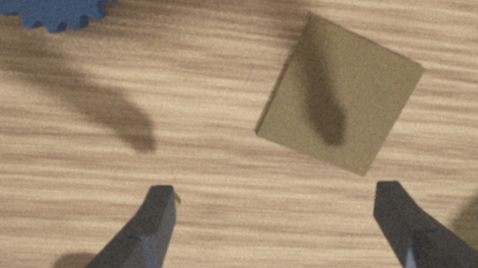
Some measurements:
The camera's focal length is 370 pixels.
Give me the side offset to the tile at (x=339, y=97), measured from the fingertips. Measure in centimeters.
Right 2.9 cm

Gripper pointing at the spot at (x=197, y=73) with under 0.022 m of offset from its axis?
No

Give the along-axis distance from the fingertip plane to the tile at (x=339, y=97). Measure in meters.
0.032 m

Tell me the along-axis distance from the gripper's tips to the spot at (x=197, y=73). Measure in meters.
0.032 m

